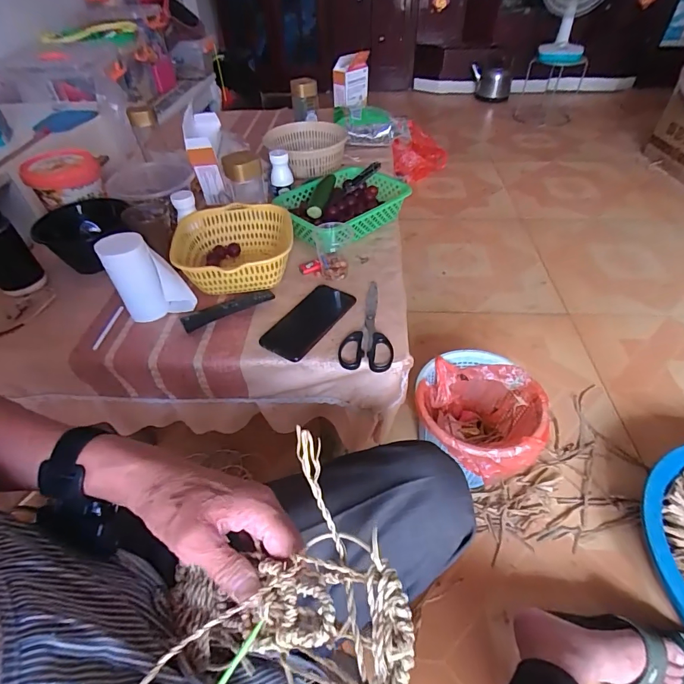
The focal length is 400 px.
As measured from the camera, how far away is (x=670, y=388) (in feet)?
3.38

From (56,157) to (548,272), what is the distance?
1395 millimetres

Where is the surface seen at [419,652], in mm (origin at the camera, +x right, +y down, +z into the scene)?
(129, 517, 662)

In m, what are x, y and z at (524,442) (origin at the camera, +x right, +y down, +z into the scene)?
(0.320, 0.175, 0.696)

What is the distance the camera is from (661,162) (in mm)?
1847

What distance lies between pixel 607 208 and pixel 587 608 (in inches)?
60.19

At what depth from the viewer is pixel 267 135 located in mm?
1034

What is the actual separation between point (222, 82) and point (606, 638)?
229.4 centimetres

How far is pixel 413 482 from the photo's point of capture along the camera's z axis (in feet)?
1.29

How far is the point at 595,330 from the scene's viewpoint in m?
1.17

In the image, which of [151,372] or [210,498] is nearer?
[210,498]

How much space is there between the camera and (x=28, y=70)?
1.16m

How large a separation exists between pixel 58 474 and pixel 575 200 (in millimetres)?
1963

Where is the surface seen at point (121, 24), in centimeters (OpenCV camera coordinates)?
(-75.7, -108.7, 136.3)

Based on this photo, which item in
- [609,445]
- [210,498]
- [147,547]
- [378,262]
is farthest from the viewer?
[609,445]

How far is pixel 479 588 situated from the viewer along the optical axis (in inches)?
28.94

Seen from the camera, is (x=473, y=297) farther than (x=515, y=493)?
Yes

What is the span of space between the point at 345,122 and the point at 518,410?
839mm

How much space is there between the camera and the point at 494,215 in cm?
164.1

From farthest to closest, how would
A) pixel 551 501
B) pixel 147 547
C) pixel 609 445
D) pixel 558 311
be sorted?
1. pixel 558 311
2. pixel 609 445
3. pixel 551 501
4. pixel 147 547

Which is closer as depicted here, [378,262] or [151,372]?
[151,372]

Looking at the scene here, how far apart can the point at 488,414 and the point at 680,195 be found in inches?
61.86

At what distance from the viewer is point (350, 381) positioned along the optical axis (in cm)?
59.5
